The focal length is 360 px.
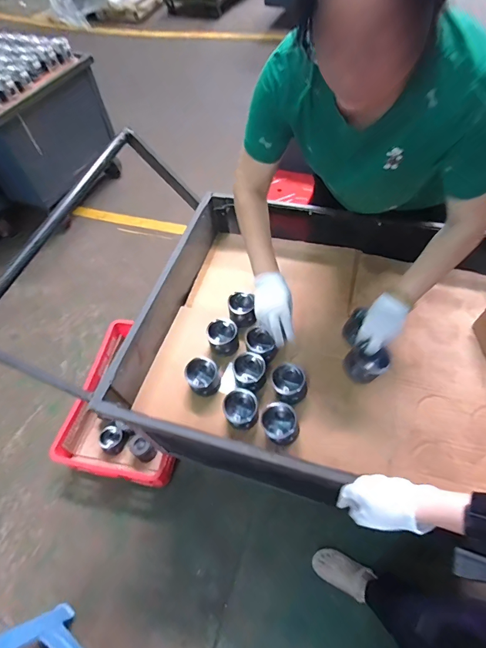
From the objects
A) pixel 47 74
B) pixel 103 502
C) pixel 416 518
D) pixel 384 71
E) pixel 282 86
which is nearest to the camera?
pixel 416 518

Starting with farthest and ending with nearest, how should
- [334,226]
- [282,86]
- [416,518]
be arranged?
1. [334,226]
2. [282,86]
3. [416,518]

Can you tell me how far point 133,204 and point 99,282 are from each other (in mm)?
760

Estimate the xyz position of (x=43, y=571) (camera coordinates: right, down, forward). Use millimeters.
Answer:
(-692, 858, 1250)

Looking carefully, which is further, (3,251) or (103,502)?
(3,251)

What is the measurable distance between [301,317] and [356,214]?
1.211 feet

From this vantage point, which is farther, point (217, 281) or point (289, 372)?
point (217, 281)

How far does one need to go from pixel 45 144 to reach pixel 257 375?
1714 mm

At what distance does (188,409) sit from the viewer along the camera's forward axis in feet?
3.097

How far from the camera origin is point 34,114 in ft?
5.697

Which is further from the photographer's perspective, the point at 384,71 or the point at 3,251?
the point at 3,251

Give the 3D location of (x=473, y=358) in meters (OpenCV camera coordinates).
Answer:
(0.613, 0.091, 0.961)

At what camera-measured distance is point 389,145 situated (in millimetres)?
710

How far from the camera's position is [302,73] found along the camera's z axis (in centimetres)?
65.4

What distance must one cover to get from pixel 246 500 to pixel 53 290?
1.418 metres

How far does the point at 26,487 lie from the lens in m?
1.391

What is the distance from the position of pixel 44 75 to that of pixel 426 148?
1820 millimetres

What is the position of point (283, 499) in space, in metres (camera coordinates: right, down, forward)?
(0.138, 0.598, 1.233)

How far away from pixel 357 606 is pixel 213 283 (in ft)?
3.493

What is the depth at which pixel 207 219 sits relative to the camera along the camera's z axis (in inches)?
46.39

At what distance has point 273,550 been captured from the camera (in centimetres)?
118.7

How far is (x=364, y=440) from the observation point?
34.15 inches

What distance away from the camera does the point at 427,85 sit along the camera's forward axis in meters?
0.596
